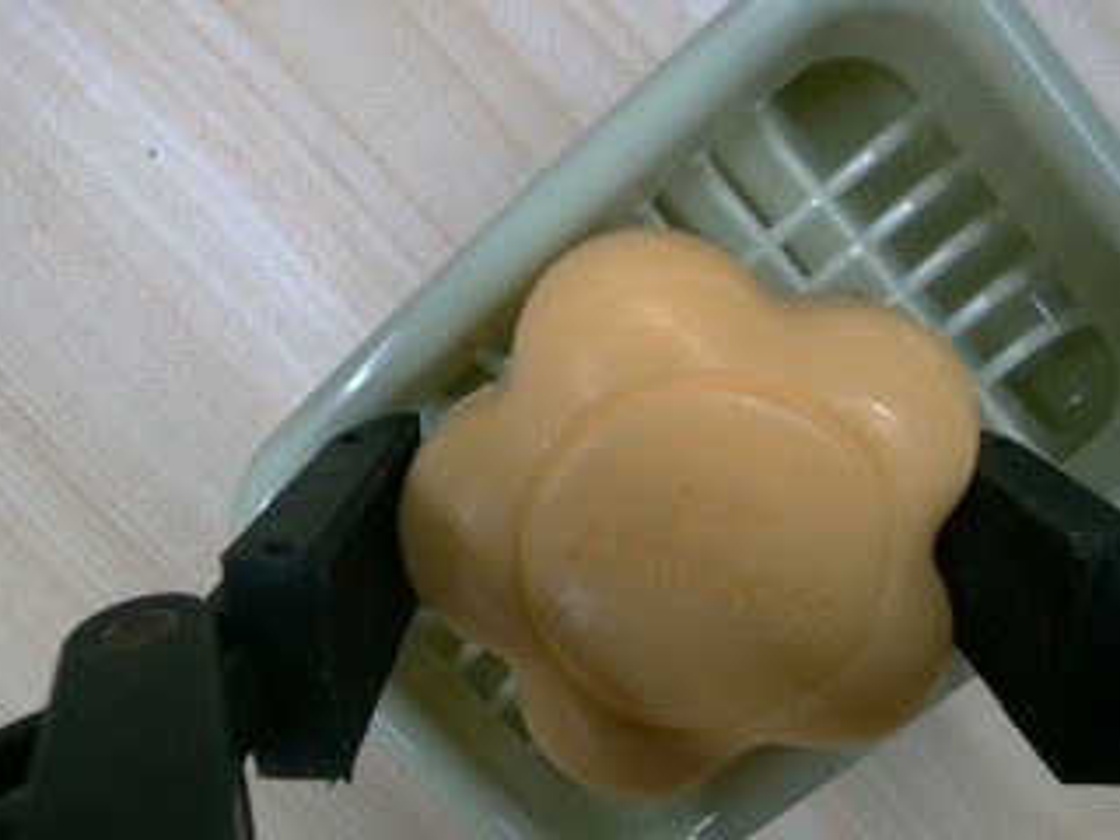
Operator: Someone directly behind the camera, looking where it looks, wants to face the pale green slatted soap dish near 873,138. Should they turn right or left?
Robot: right
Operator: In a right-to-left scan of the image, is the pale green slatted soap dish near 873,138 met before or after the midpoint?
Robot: before
